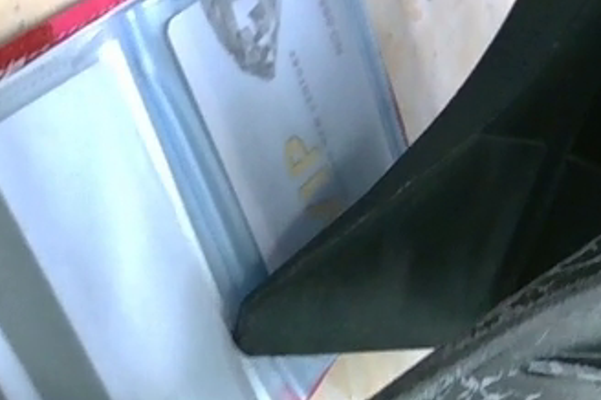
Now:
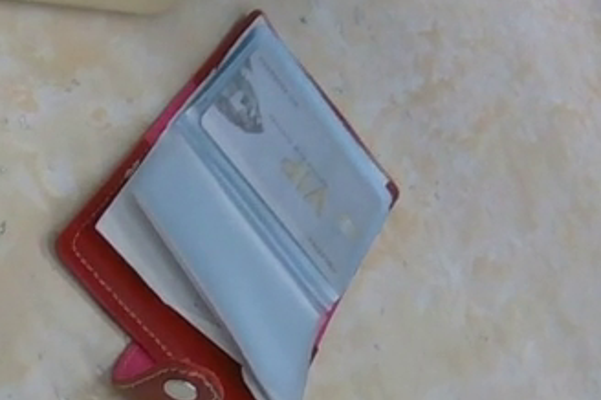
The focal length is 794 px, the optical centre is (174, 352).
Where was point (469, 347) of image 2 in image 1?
hidden
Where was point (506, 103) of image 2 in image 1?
out of view
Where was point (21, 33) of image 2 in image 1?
out of view
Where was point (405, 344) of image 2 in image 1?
hidden
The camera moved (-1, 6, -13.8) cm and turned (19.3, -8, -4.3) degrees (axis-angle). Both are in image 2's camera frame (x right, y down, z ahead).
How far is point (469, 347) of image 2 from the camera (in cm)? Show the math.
Match in image 1: hidden, so can't triangulate
Depth by eye: about 38.7 cm
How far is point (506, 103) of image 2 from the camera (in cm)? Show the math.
Match in image 1: out of view, so can't triangulate
Depth by eye: about 46.8 cm
